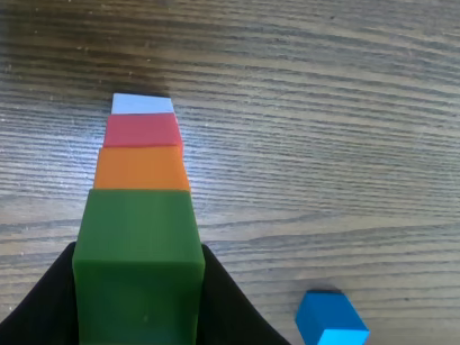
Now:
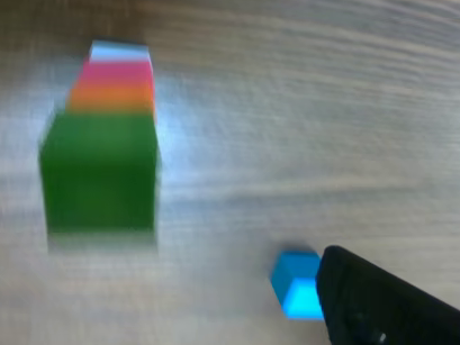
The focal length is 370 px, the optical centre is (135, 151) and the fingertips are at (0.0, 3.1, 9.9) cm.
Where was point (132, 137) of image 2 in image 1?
[170, 228]
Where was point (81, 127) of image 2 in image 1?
[114, 213]
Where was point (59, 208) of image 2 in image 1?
[92, 313]
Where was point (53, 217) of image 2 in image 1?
[86, 323]
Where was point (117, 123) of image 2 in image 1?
[152, 208]
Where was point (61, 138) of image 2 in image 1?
[93, 228]
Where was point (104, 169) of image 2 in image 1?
[142, 270]
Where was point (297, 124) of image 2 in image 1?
[323, 165]
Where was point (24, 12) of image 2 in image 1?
[44, 61]
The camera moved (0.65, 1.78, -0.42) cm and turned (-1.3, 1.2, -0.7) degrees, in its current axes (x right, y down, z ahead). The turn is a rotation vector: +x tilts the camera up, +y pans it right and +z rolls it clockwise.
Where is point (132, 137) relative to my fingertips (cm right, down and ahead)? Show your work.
Same point in image 1: (170, 228)
Lens distortion: small
Without the rotation = (170, 228) rotated by (1.3, -1.2, 0.7) degrees = (161, 220)
Shift in y = 220 - 137 = 83 px
Pixels from centre = 220 - 151 = 69 px
Depth = (focal length * move down - pixels from centre * move ahead) / shift = (370 * 1.78 - 69 * (-0.42)) / 83 = (658.6 - (-28.98)) / 83 = 687.58 / 83 = 8.3 cm
Right of the camera = (x - centre x) * depth / focal length = (132 - 135) * 8.3 / 370 = -0.1 cm
Down from the camera = (y - centre y) * depth / focal length = (137 - 151) * 8.3 / 370 = -0.3 cm
From the fingertips = (right, down, depth) - fingertips = (-0.1, -0.3, 8.3) - (0.0, 3.1, 9.9) = (-0.1, -3.4, -1.6) cm
Between the fingers? no
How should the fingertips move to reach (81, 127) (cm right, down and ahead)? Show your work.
Same point in image 1: (114, 213)
Lens distortion: small
Without the rotation = (114, 213) rotated by (1.3, -1.2, 0.7) degrees = (106, 204)
Shift in y = 204 - 127 = 77 px
Pixels from centre = 204 - 151 = 53 px
Depth = (focal length * move down - pixels from centre * move ahead) / shift = (370 * 1.78 - 53 * (-0.42)) / 77 = (658.6 - (-22.26)) / 77 = 680.86 / 77 = 8.8 cm
Right of the camera = (x - centre x) * depth / focal length = (81 - 135) * 8.8 / 370 = -1.3 cm
Down from the camera = (y - centre y) * depth / focal length = (127 - 151) * 8.8 / 370 = -0.6 cm
From the fingertips = (right, down, depth) - fingertips = (-1.3, -0.6, 8.8) - (0.0, 3.1, 9.9) = (-1.3, -3.7, -1.1) cm
Between the fingers? no
